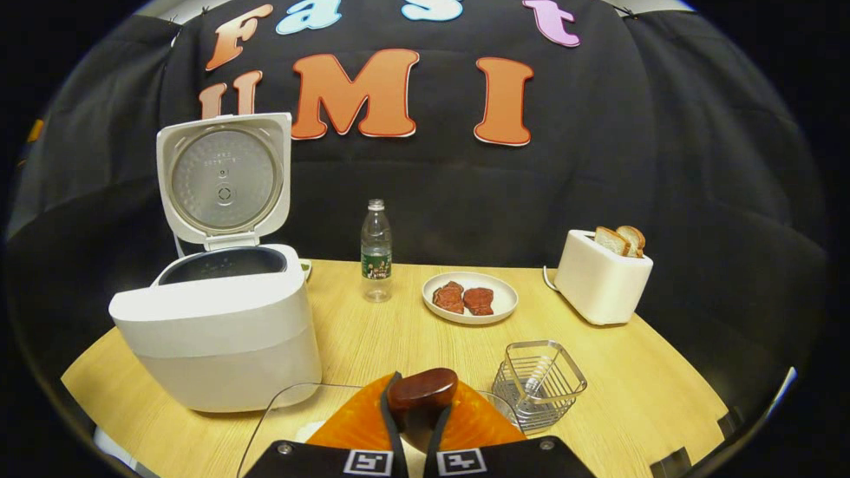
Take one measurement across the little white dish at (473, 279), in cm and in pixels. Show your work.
Actual size ≈ 19.9 cm
Edge pixels: (423, 294), (518, 301)
Size in pixels = √((518 - 423)² + (301 - 294)²) = 95 px
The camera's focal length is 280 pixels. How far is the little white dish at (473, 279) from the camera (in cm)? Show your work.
Depth = focal length × actual size / size in pixels = 280 × 19.9 / 95 = 58.7 cm
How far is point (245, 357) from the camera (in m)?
0.208
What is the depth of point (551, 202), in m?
0.693
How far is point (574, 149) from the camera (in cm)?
62.3
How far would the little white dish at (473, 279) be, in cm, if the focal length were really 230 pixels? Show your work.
Depth = focal length × actual size / size in pixels = 230 × 19.9 / 95 = 48.2 cm
